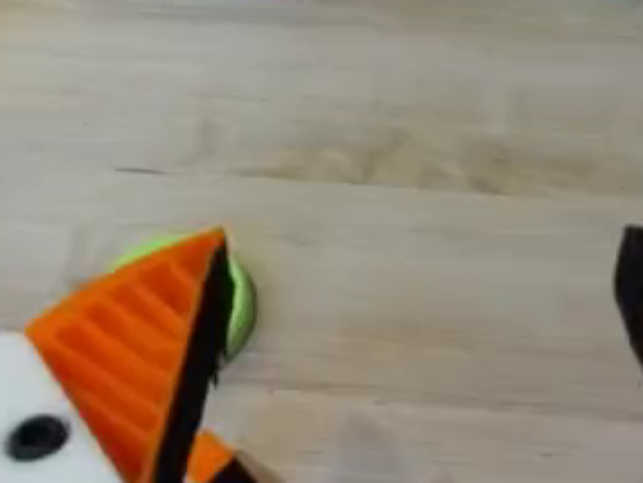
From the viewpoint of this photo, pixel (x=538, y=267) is 0.474 m away.
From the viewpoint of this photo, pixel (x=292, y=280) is 0.494 m away.
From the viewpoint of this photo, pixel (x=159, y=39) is 0.605 m away.
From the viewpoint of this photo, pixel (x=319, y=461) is 0.439 m away.
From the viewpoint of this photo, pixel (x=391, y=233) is 0.499 m away.
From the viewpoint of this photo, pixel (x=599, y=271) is 0.466 m away.
